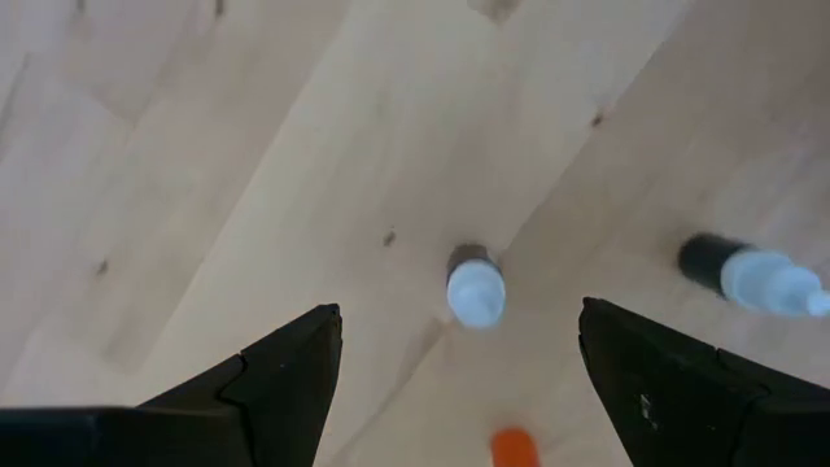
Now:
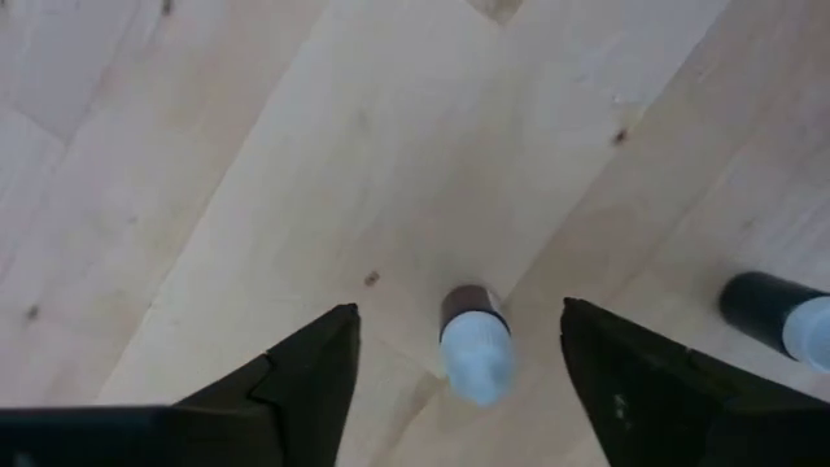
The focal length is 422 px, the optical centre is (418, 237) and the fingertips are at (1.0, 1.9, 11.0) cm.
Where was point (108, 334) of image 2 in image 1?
[166, 286]
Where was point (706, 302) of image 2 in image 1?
[667, 261]
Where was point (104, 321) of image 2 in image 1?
[162, 275]
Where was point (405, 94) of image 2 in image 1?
[417, 83]
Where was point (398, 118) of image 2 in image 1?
[412, 104]
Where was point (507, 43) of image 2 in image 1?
[504, 41]
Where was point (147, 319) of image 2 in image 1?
[199, 273]
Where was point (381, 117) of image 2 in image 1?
[397, 103]
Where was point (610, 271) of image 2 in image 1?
[587, 235]
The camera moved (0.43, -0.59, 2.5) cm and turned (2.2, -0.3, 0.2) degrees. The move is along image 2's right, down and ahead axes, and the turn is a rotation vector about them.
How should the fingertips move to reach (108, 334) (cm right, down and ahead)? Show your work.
Match in image 1: (166, 286)
Lens distortion: small
Without the rotation = (166, 286) rotated by (-2.2, 0.3, -0.2) degrees = (168, 303)
Disparity in x = 168 - 108 = 60 px
Pixels from centre = 168 - 418 = -250 px
Depth = (focal length * move right - pixels from centre * move ahead) / disparity = (422 * 0.43 - (-250) * 2.5) / 60 = (181.46 - (-625)) / 60 = 806.46 / 60 = 13.4 cm
Right of the camera: about -10.0 cm
Down from the camera: about 3.1 cm
From the fingertips = (right, down, depth) - fingertips = (-10.0, 3.1, 13.4) - (1.0, 1.9, 11.0) = (-11.0, 1.2, 2.4) cm
Between the fingers? no
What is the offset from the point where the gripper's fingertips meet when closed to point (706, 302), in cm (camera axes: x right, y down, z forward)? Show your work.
Match in image 1: (667, 261)
Lens distortion: small
Without the rotation = (667, 261) rotated by (-2.2, 0.3, -0.2) degrees = (671, 277)
Disparity in x = 671 - 706 = -35 px
Pixels from centre = 671 - 418 = 253 px
Depth = (focal length * move right - pixels from centre * move ahead) / disparity = (422 * 0.43 - 253 * 2.5) / (-35) = (181.46 - 632.5) / (-35) = -451.04 / (-35) = 12.9 cm
Right of the camera = (x - centre x) * depth / focal length = (706 - 418) * 12.9 / 422 = 8.8 cm
Down from the camera = (y - centre y) * depth / focal length = (302 - 237) * 12.9 / 422 = 2.0 cm
From the fingertips = (right, down, depth) - fingertips = (8.8, 2.0, 12.9) - (1.0, 1.9, 11.0) = (7.8, 0.1, 1.9) cm
Between the fingers? no
